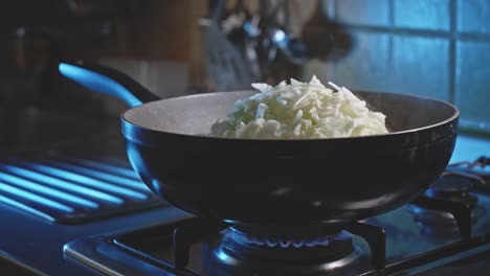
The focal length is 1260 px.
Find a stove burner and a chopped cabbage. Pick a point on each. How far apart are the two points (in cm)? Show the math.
Stove burner: at (282, 238), depth ~ 102.6 cm
Chopped cabbage: at (301, 114), depth ~ 101.9 cm
Gap across the image ~ 10.2 cm
Depth gap = 102.6 - 101.9 = 0.7 cm
Total distance = sqrt(gap across the image**2 + depth gap**2) = sqrt(10.2**2 + 0.7**2) = 10.2 cm
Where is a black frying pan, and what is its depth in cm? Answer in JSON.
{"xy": [276, 161], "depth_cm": 93.9}
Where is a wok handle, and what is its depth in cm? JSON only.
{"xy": [107, 82], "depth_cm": 121.8}
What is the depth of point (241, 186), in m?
0.954
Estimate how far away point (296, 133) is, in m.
1.002
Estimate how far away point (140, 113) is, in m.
1.086
